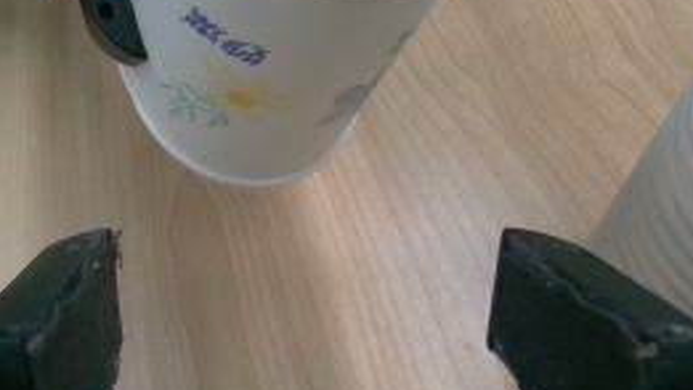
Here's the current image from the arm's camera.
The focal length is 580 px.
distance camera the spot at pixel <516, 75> about 26.3 cm
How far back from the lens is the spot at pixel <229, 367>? about 19.2 cm
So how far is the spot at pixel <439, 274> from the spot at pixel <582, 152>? about 7.8 cm
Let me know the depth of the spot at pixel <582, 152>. about 23.9 cm
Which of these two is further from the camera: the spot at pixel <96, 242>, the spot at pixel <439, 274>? the spot at pixel <439, 274>
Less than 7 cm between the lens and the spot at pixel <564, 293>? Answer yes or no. no
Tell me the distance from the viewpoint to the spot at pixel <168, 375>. about 19.1 cm
